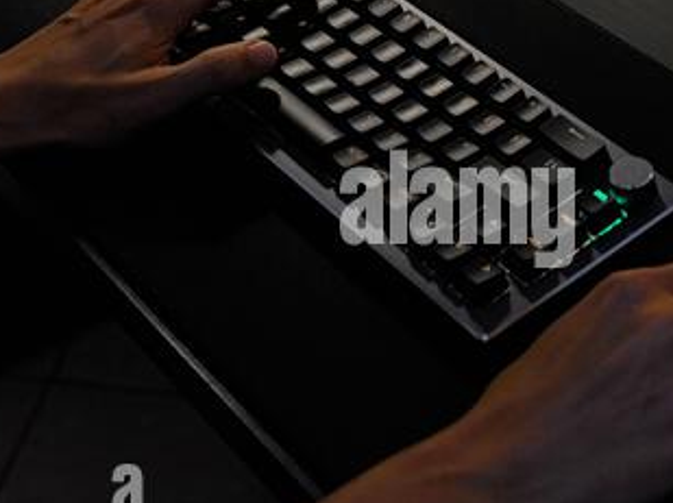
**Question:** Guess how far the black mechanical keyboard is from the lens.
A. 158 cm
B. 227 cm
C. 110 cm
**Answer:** C.

